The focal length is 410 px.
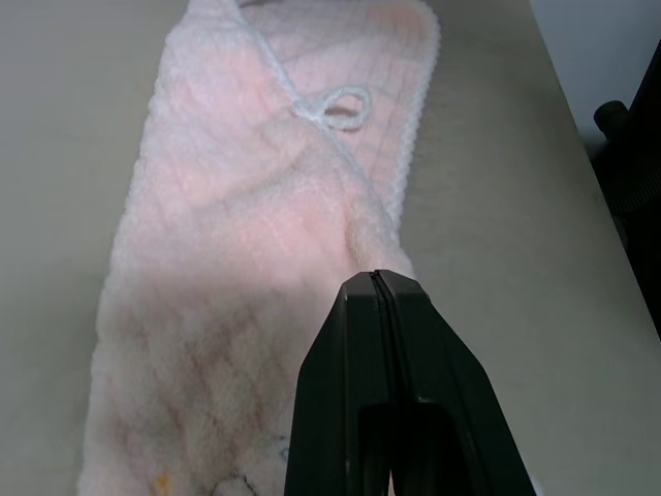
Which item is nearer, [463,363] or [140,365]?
[463,363]

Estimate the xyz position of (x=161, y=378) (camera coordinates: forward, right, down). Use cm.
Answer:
(11.9, -5.1, 3.8)

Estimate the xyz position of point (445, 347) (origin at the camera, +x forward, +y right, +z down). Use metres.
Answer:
(0.068, 0.019, 0.016)

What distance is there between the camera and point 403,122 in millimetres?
216

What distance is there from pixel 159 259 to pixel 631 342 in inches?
8.09

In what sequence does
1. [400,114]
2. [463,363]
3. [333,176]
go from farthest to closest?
[400,114] → [333,176] → [463,363]

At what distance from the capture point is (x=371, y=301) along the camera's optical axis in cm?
7.6

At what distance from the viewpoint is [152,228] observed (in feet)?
0.508

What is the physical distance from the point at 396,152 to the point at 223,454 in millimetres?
151

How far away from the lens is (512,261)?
0.661 ft

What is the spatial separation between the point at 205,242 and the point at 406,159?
0.111m

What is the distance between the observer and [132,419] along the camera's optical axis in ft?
0.377

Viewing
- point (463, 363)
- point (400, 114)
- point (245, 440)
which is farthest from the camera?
point (400, 114)

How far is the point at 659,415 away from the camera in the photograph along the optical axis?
163mm

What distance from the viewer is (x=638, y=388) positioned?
0.559 feet

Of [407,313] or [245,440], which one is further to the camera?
[245,440]

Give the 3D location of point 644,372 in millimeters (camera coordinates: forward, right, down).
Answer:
(174, 137, 53)

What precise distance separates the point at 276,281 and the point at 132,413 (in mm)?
57

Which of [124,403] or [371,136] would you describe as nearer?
[124,403]

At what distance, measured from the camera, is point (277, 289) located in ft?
0.442

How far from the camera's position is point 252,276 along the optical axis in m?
0.138

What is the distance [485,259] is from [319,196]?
0.099 metres

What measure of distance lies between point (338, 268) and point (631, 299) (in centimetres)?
15.8
